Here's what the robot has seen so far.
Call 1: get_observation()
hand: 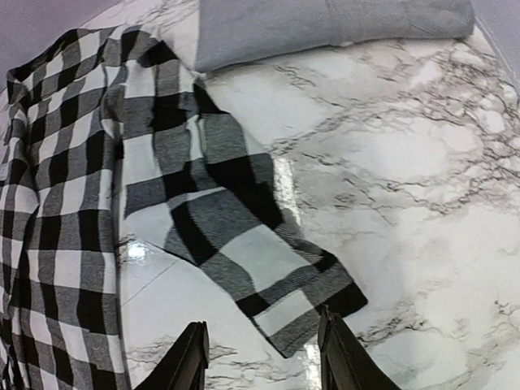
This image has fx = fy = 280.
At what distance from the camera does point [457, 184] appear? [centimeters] 17.3
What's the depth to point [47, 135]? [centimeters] 31.2
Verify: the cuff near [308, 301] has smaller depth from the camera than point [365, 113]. Yes
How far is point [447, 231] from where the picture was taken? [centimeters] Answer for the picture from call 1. 16.8
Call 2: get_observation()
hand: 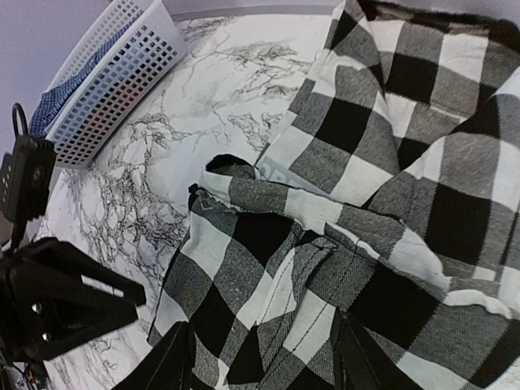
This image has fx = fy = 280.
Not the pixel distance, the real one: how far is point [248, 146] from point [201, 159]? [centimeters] 5.6
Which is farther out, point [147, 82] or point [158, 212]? point [147, 82]
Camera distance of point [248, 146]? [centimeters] 26.4
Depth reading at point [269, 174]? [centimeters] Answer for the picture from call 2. 21.9
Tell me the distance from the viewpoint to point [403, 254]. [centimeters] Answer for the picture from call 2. 13.3
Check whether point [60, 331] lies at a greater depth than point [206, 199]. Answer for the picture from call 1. Yes
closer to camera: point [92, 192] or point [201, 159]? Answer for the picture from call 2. point [201, 159]
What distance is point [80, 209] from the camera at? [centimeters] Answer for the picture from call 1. 24.7
